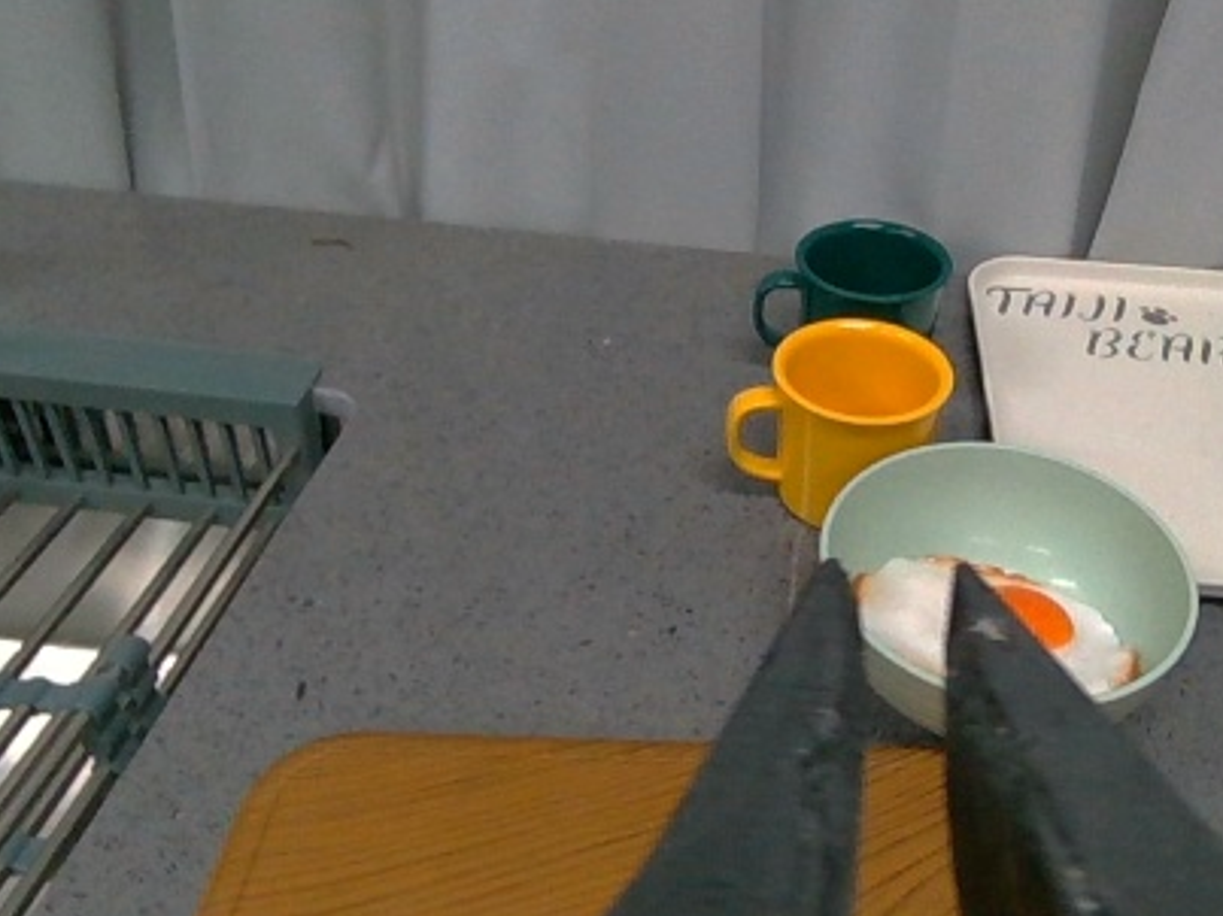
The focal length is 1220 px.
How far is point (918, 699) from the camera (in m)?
0.403
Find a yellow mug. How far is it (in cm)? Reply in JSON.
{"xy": [839, 423], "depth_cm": 47.7}
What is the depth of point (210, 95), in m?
0.709
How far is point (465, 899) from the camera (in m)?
0.358
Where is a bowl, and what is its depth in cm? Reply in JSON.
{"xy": [1021, 511], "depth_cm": 48.1}
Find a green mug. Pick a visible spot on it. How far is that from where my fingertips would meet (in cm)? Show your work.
Where the fingertips would meet: pixel (894, 598), depth: about 10.2 cm
Green mug: pixel (857, 268), depth: about 61.4 cm
Forward = object depth - fingertip depth = 61.4 - 10.2 = 51.2 cm
Right of the fingertips: about 3.3 cm
Down from the fingertips: about -7.4 cm
Distance = sqrt(forward^2 + right^2 + down^2) = sqrt(51.2^2 + 3.3^2 + (-7.4)^2) = 51.8 cm
